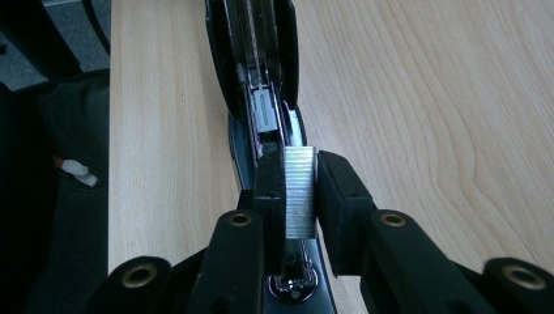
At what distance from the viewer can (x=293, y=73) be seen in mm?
168

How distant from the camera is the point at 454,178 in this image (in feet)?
0.641

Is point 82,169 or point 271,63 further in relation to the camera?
point 82,169

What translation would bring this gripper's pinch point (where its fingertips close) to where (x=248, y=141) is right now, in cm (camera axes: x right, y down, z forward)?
(-2.7, -1.6, 7.2)

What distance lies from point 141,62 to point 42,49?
0.271 meters

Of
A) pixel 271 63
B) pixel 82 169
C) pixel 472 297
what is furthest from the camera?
pixel 82 169

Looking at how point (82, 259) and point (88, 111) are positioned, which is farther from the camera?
point (88, 111)

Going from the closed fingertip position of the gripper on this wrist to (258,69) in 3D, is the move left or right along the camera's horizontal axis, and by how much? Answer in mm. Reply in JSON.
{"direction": "left", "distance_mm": 20}

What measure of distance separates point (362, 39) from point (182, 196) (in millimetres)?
193

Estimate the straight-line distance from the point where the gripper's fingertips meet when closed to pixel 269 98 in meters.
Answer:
0.075

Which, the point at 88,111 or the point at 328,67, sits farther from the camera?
the point at 88,111

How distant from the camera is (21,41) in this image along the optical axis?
374 millimetres

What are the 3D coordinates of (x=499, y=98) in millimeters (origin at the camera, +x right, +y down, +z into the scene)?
(172, -45, 217)

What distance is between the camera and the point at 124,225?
0.620 feet

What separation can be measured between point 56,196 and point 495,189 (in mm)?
369

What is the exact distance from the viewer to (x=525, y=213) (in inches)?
7.30

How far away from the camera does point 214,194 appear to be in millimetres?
196

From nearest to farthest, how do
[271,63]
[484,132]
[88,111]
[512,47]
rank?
[271,63], [484,132], [512,47], [88,111]

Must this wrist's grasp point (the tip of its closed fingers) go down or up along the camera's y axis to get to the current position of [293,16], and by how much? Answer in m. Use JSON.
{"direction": "up", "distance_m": 0.083}

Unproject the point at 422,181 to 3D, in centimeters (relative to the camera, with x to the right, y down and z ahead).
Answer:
(10.1, 1.7, 19.5)

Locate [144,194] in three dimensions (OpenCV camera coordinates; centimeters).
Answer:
(-9.2, 2.6, 19.6)

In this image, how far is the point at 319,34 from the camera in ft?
0.802

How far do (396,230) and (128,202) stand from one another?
18.4cm

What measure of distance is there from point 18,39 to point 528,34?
1.869 feet

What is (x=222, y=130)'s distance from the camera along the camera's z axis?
213 millimetres

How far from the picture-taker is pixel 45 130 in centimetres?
29.4

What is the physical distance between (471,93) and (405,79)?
0.165 ft
